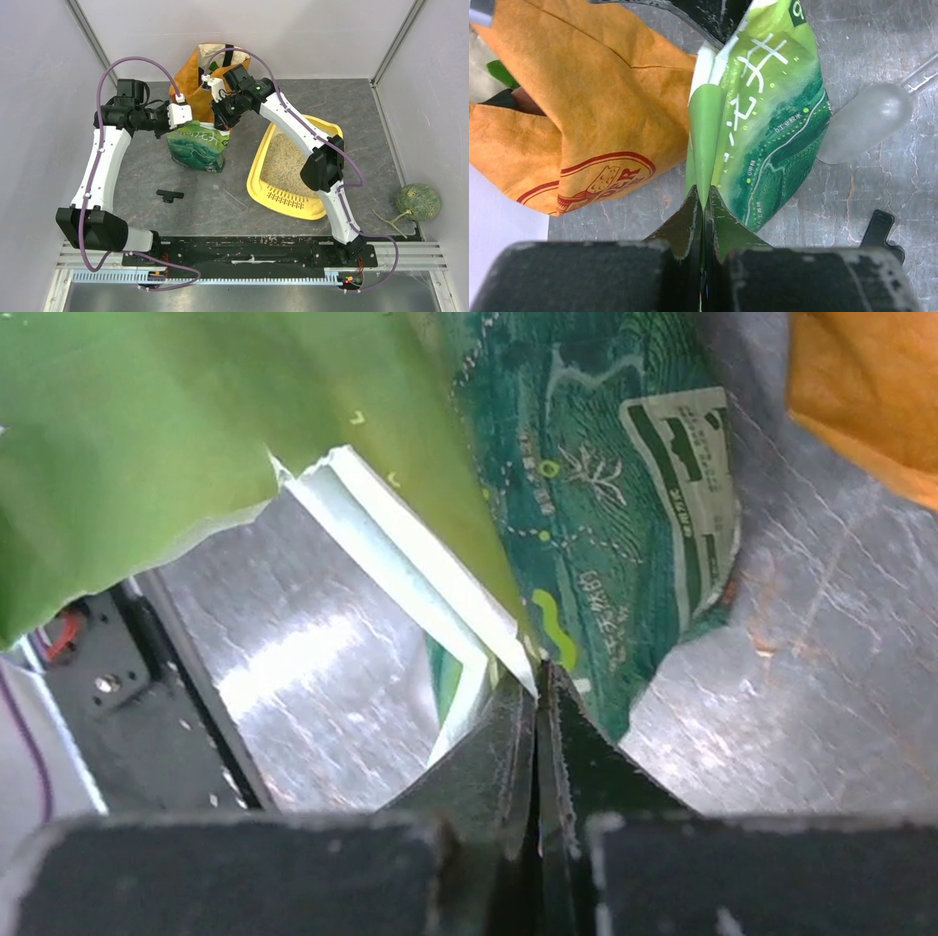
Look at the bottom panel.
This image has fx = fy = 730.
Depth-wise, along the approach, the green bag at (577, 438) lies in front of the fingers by 69 mm.
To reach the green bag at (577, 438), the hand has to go right.
